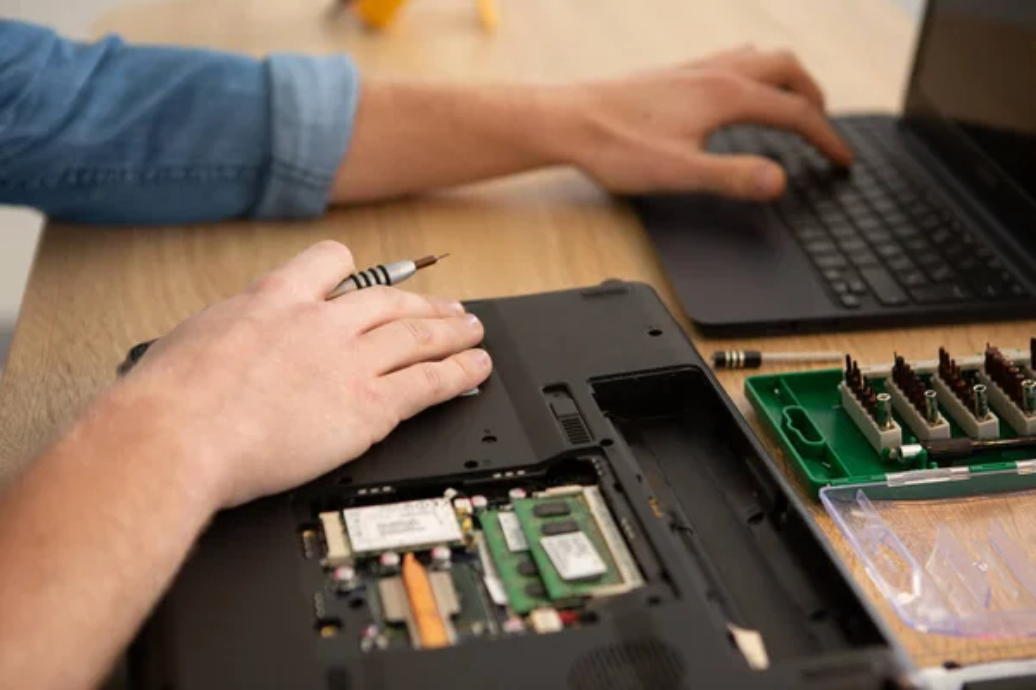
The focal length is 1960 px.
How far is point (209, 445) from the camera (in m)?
0.822
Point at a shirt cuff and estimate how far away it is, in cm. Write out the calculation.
Location: (306, 131)
Edges: (290, 218), (322, 57)
Size in the image = √((322 - 290)² + (218 - 57)²) = 164 px
Physical size ≈ 9.4 cm
Depth = focal length · physical size / size in the image = 1960 · 9.4 / 164 = 112.3 cm
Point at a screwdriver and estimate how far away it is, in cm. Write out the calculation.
Location: (341, 288)
Edges: (120, 364), (448, 254)
Size in the image = √((448 - 120)² + (364 - 254)²) = 346 px
Physical size ≈ 17.3 cm
Depth = focal length · physical size / size in the image = 1960 · 17.3 / 346 = 98.0 cm
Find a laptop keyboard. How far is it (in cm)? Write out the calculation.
Location: (876, 226)
Edges: (717, 133), (1024, 295)
Size in the image = √((1024 - 717)² + (295 - 133)²) = 347 px
Physical size ≈ 19.3 cm
Depth = focal length · physical size / size in the image = 1960 · 19.3 / 347 = 109.0 cm
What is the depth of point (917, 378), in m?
0.930
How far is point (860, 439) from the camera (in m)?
0.919
